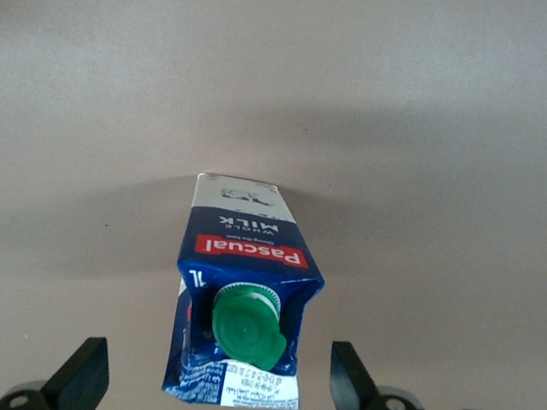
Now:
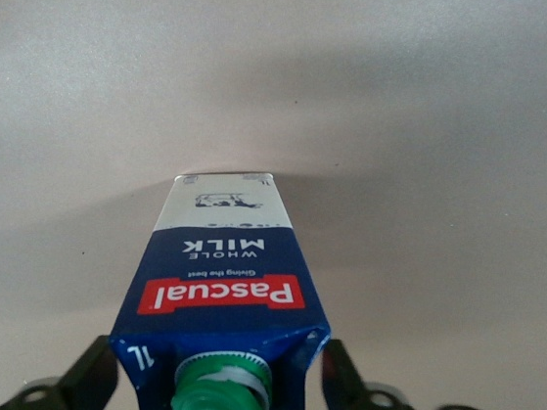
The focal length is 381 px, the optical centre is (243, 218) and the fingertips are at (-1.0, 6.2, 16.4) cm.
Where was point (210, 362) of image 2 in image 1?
[244, 288]
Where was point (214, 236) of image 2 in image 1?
[241, 217]
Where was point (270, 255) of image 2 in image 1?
[282, 236]
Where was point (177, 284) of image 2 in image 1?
[220, 239]
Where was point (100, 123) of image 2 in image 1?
[145, 119]
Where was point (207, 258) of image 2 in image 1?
[238, 229]
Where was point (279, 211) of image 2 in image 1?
[285, 211]
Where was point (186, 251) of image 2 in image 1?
[222, 222]
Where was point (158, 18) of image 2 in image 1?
[209, 46]
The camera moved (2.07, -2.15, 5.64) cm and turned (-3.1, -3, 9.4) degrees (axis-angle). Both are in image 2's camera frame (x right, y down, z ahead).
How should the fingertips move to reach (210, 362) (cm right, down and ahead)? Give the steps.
In image 1: (244, 288)
Lens distortion: small
Without the rotation = (244, 288) rotated by (3.1, 3, -9.4) degrees = (273, 264)
Disparity in y = 264 - 362 = -98 px
Pixels from centre = 264 - 218 = 46 px
Depth = (focal length * move down - pixels from centre * move ahead) / disparity = (381 * (-2.15) - 46 * 5.64) / (-98) = (-819.15 - 259.44) / (-98) = -1078.59 / (-98) = 11.0 cm
Right of the camera = (x - centre x) * depth / focal length = (210 - 243) * 11.0 / 381 = -1.0 cm
Down from the camera = (y - centre y) * depth / focal length = (362 - 218) * 11.0 / 381 = 4.2 cm
Offset = (right, down, depth) - fingertips = (-1.0, 4.2, 11.0) - (-1.0, 6.2, 16.4) = (0.0, -2.0, -5.4) cm
Between the fingers? no
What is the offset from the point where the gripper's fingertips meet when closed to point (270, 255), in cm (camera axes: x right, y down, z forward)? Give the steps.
In image 1: (282, 236)
Lens distortion: small
Without the rotation = (282, 236) rotated by (3.1, 3, -9.4) degrees = (303, 207)
Disparity in y = 207 - 255 = -48 px
Pixels from centre = 207 - 218 = -11 px
Depth = (focal length * move down - pixels from centre * move ahead) / disparity = (381 * (-2.15) - (-11) * 5.64) / (-48) = (-819.15 - (-62.04)) / (-48) = -757.11 / (-48) = 15.8 cm
Right of the camera = (x - centre x) * depth / focal length = (270 - 243) * 15.8 / 381 = 1.1 cm
Down from the camera = (y - centre y) * depth / focal length = (255 - 218) * 15.8 / 381 = 1.5 cm
Offset = (right, down, depth) - fingertips = (1.1, 1.5, 15.8) - (-1.0, 6.2, 16.4) = (2.1, -4.7, -0.6) cm
Between the fingers? no
